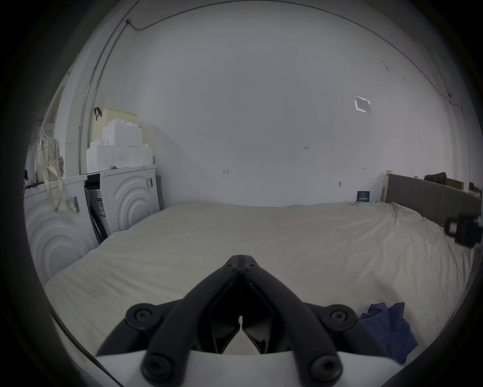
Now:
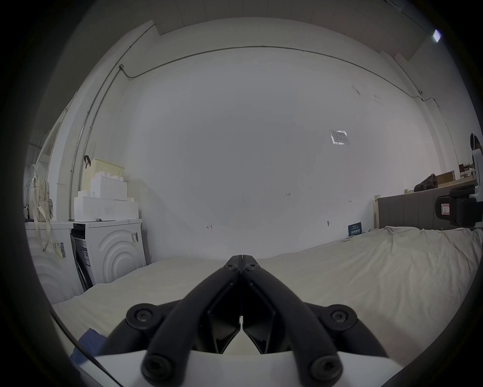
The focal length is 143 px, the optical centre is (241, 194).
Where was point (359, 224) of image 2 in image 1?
[368, 192]
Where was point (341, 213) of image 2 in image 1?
[353, 177]
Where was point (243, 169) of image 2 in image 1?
[265, 117]
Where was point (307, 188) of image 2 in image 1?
[325, 146]
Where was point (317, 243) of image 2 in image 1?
[327, 200]
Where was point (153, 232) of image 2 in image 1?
[167, 177]
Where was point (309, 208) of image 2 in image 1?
[324, 165]
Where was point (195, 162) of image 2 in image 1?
[214, 107]
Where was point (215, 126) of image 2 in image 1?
[237, 73]
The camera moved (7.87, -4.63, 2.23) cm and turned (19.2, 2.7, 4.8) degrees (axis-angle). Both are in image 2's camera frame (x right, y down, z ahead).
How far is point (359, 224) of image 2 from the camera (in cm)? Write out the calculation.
Match in image 1: (368, 192)
Lens distortion: too large to triangulate
Estimated depth ≈ 104.1 cm
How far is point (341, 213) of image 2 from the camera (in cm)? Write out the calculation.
Match in image 1: (353, 177)
Lens distortion: too large to triangulate
Estimated depth ≈ 106.5 cm
